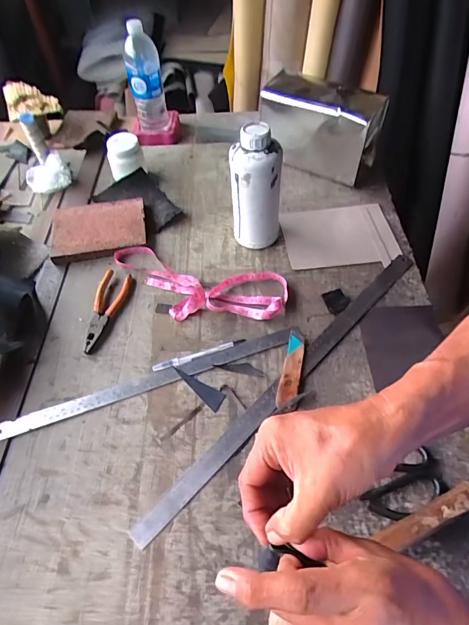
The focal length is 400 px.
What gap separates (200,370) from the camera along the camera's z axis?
0.622 m

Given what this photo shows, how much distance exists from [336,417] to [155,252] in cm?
59.2

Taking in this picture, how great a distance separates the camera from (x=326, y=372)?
613mm

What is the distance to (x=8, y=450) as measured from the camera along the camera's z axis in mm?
560

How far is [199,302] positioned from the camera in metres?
0.693

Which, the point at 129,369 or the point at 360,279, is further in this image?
the point at 360,279

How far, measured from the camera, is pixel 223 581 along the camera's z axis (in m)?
0.218

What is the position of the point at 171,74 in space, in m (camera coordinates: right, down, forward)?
(-0.269, -1.018, 1.727)

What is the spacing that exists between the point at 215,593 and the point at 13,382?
1.402 feet

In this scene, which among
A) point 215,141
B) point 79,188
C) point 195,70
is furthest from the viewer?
point 195,70

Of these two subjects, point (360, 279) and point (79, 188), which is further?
point (79, 188)

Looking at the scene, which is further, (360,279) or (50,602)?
(360,279)

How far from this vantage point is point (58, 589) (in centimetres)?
45.5

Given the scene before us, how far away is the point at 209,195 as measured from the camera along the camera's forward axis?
904 millimetres

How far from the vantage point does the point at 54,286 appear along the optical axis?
0.751 meters

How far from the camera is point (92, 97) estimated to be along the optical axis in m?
1.803

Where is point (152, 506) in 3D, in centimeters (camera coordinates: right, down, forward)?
(-10.4, 24.7, 50.8)

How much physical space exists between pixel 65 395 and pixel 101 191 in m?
0.512

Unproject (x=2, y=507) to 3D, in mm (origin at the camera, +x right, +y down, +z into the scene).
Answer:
(-299, 252, 514)

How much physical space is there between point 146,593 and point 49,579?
11.6cm

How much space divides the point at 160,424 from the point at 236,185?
40.6cm

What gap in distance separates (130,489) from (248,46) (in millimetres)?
1607

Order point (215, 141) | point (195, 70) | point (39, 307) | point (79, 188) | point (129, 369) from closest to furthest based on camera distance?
point (129, 369) < point (39, 307) < point (79, 188) < point (215, 141) < point (195, 70)
